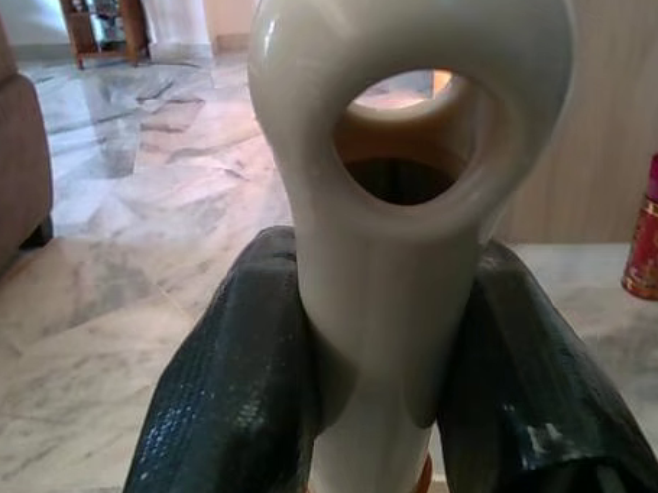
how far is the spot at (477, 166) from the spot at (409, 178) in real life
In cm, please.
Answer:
1.2 cm
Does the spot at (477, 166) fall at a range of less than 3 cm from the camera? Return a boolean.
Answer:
false
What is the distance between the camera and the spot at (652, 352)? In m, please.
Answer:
1.087 m
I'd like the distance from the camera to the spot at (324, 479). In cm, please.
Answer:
9.6 cm
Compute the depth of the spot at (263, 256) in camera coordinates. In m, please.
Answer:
0.077 m
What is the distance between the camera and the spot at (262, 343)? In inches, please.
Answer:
2.6 in
